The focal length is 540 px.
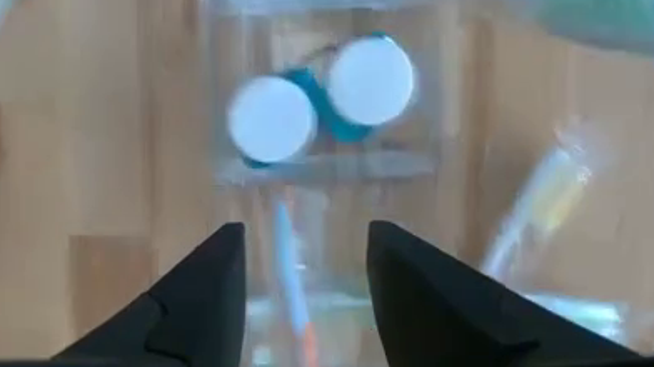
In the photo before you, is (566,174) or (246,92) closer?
(246,92)

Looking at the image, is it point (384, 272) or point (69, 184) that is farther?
point (69, 184)

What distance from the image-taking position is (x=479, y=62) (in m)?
0.230

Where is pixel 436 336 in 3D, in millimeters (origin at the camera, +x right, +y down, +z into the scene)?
(14, 21, 77)

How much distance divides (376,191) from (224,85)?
0.080 meters

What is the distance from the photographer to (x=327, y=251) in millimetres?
239

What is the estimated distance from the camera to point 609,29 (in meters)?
0.229

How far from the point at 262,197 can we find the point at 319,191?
25mm

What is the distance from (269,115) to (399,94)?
3.3 cm

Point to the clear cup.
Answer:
[322, 84]

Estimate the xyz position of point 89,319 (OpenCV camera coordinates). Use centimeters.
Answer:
(-11.0, 6.3, 24.3)

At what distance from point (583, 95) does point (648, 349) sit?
0.110m

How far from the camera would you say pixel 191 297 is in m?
0.071

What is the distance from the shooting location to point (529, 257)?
9.30 inches

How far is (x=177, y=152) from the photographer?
23.4cm

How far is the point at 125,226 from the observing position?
23.7 cm

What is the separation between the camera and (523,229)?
0.760ft

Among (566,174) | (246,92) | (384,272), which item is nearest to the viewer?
(384,272)
